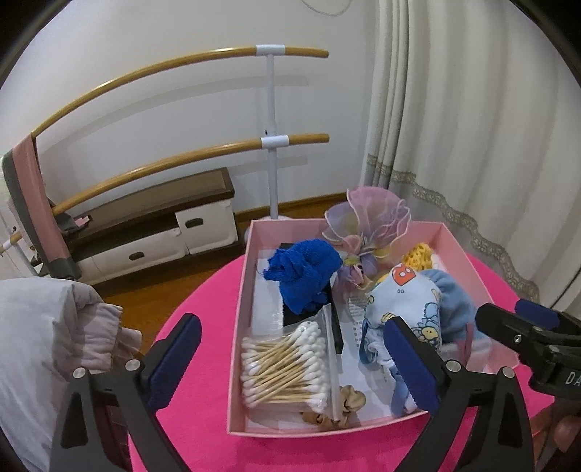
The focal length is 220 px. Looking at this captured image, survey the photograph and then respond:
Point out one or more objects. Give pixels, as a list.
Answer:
- royal blue knitted cloth [305, 268]
- shallow pink cardboard box [238, 320]

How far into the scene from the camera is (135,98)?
80.9 centimetres

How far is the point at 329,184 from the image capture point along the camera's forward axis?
1745 mm

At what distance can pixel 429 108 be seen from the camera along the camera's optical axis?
2.976 ft

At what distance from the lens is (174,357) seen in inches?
3.02

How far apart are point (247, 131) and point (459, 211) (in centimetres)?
126.8

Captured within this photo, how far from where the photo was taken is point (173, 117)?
989 millimetres

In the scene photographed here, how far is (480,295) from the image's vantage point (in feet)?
0.653

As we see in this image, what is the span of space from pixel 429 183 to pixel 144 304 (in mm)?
1812

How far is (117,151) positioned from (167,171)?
0.369 meters

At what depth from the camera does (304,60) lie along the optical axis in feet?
3.322

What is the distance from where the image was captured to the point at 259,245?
294 mm

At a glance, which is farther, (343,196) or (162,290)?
(343,196)

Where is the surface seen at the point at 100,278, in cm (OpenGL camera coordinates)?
(-118.7, -16.5, -104.9)

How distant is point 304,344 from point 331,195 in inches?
68.31

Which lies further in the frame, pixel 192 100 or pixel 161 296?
pixel 161 296

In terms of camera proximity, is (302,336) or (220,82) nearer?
(302,336)

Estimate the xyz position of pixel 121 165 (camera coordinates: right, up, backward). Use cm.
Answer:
(-101.9, 52.0, -102.3)
